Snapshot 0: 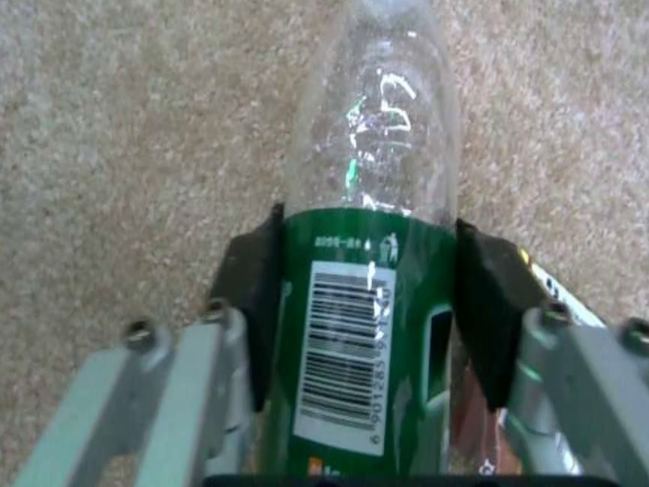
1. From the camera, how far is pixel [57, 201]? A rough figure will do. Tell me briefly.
About 5 inches.
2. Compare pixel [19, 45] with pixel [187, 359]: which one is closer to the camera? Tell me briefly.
Pixel [187, 359] is nearer.
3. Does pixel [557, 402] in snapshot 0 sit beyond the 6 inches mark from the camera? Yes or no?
No.
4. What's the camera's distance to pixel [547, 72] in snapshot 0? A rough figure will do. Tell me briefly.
The camera is 7 inches from pixel [547, 72] in snapshot 0.
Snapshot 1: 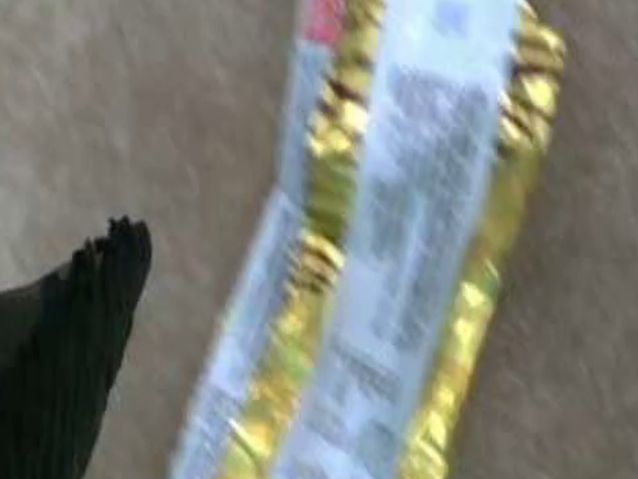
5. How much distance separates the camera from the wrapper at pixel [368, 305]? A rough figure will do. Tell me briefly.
7 inches, roughly.
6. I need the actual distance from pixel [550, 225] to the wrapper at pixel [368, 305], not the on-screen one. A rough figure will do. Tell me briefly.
approx 2 inches
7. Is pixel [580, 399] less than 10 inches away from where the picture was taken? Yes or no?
Yes.
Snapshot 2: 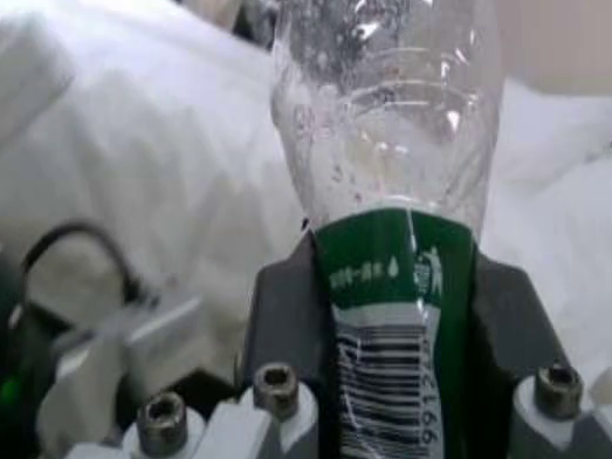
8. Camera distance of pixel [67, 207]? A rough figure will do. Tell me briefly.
Looks like 24 inches.
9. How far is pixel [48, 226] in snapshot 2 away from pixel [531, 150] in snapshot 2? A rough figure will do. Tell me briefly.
My estimate is 51 inches.
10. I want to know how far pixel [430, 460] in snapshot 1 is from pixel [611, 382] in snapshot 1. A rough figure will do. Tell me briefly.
Somewhere around 2 inches.
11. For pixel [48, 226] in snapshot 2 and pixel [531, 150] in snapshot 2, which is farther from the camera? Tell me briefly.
Pixel [531, 150] in snapshot 2 is further.
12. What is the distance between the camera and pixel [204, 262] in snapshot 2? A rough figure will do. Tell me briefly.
Estimated at 26 inches.
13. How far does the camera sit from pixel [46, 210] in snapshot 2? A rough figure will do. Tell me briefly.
About 24 inches.
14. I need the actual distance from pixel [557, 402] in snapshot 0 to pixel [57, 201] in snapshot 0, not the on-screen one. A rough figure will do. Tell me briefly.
It's about 6 inches.
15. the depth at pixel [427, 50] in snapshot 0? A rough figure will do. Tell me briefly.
Depth: 5 inches.
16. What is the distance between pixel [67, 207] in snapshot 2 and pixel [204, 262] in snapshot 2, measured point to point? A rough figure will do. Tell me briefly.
I'd say 6 inches.
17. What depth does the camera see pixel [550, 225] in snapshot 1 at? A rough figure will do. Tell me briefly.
Somewhere near 8 inches.
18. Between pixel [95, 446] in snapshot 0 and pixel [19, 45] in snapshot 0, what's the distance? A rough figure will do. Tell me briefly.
5 inches or so.
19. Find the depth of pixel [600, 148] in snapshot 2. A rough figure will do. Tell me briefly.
The camera is 57 inches from pixel [600, 148] in snapshot 2.
